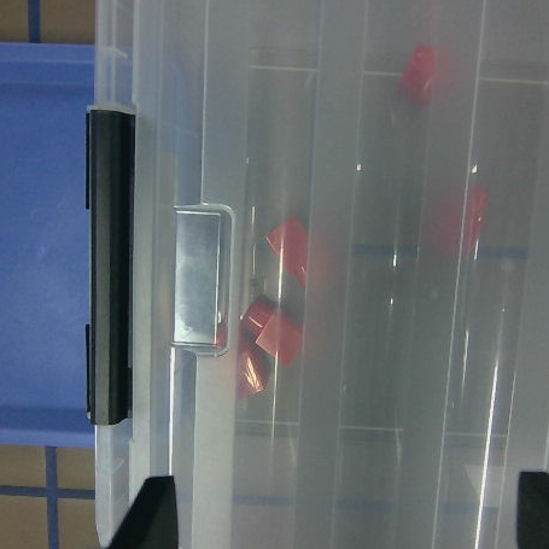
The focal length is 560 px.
What's the remaining forward stroke to the red block at (415, 86) (m)? 0.140 m.
need to line up on the red block at (415, 86), how much each way
[m] 0.045 m to the right / 0.143 m up.
